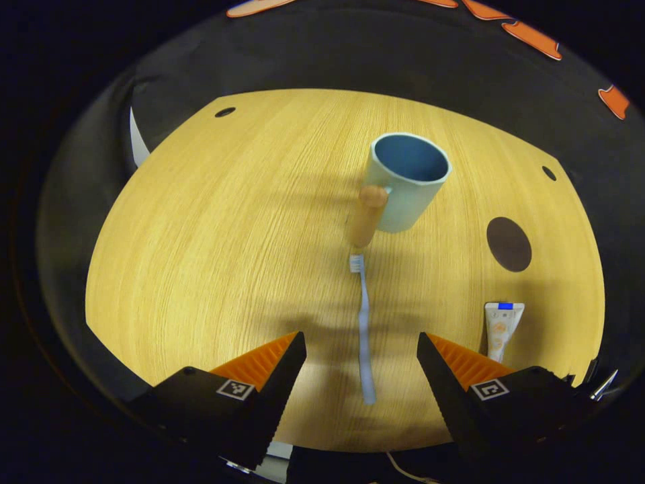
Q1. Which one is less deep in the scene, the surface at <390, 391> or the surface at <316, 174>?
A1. the surface at <390, 391>

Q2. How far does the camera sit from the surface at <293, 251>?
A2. 23.1 centimeters

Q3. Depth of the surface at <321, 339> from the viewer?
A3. 18.9 centimeters

